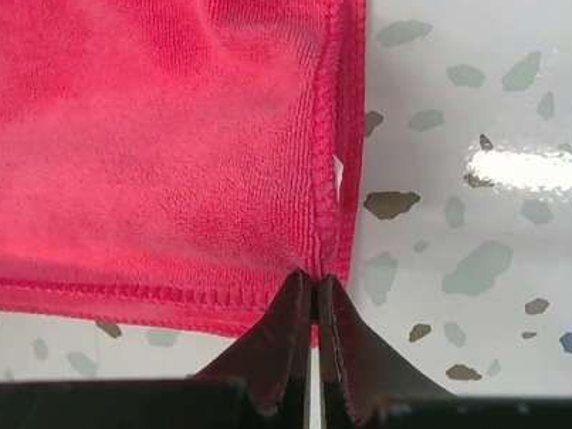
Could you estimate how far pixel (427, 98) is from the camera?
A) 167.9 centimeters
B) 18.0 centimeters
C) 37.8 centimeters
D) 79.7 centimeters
B)
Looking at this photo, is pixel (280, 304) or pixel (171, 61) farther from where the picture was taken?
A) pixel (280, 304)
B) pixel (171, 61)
B)
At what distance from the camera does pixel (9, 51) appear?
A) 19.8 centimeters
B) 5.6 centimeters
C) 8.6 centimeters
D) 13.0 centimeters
A)
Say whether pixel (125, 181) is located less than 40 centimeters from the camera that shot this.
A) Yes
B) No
A)
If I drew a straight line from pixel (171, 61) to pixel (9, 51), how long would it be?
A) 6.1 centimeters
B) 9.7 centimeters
A)
